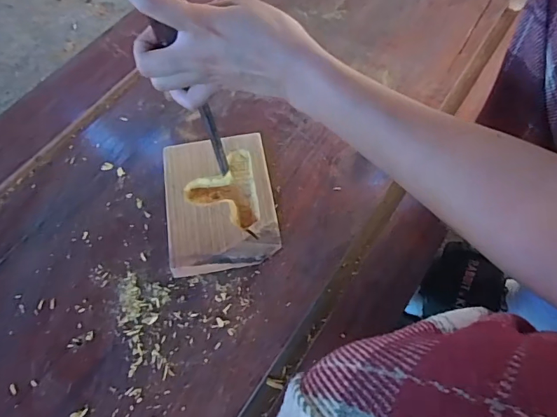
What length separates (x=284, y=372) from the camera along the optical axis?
0.384 m

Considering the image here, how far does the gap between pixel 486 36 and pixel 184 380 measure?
0.551 metres

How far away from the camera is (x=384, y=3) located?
0.605 m

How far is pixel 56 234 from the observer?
453 mm

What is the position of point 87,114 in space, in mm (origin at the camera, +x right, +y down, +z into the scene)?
(-238, -117, 540)

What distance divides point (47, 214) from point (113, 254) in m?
0.095

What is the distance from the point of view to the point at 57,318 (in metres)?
0.408

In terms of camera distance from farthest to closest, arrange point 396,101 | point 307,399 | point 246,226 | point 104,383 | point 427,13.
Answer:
point 427,13 → point 246,226 → point 104,383 → point 396,101 → point 307,399

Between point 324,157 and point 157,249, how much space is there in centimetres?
20.3

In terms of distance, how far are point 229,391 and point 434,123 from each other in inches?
10.51

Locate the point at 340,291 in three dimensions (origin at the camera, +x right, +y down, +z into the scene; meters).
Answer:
(0.060, 0.080, 0.417)

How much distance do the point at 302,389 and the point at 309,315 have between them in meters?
0.287

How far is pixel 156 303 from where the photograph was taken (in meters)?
0.408

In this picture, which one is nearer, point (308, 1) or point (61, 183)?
point (61, 183)

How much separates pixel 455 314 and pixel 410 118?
0.526ft

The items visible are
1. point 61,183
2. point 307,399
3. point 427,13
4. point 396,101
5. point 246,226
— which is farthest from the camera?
point 427,13

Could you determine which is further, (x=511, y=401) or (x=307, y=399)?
(x=307, y=399)

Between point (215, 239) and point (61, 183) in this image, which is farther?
point (61, 183)

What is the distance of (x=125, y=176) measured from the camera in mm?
483

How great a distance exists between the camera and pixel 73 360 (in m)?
0.387

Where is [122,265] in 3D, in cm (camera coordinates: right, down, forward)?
(-15.4, 5.6, 42.9)

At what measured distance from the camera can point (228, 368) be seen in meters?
0.375

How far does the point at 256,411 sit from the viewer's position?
36.6cm
